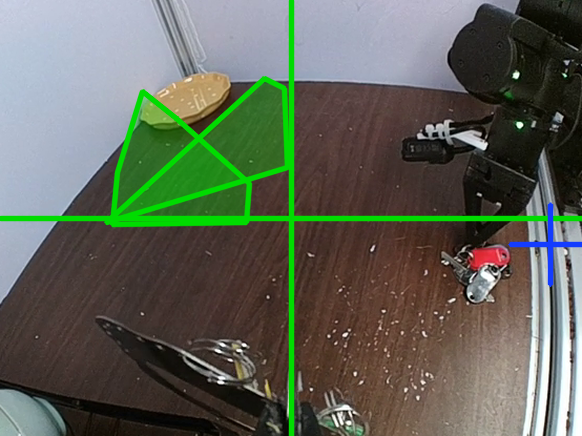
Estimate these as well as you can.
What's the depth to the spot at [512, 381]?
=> 252 millimetres
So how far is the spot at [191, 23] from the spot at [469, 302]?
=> 758 millimetres
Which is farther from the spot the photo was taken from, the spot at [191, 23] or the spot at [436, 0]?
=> The spot at [191, 23]
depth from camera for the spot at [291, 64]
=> 704 millimetres
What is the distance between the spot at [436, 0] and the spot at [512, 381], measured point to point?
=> 574 millimetres
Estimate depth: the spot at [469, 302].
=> 314 millimetres
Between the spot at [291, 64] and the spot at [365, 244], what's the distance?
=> 485 millimetres
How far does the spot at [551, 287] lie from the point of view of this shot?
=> 302 millimetres
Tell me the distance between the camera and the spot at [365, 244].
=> 383 millimetres
